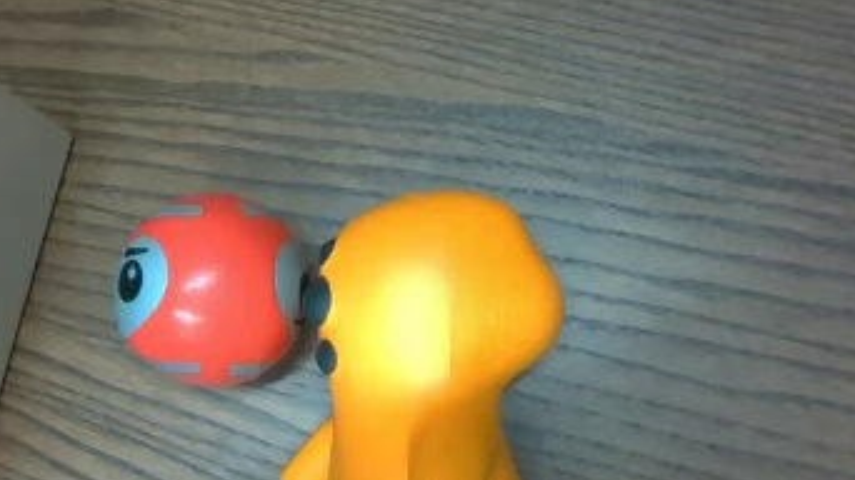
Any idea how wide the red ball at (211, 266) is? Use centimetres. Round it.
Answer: Close to 5 cm.
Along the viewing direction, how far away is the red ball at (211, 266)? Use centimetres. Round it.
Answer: Estimated at 23 cm.
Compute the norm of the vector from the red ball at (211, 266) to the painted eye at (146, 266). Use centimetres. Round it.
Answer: Roughly 2 cm.
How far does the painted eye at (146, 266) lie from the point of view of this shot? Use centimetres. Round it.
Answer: Depth: 23 cm.
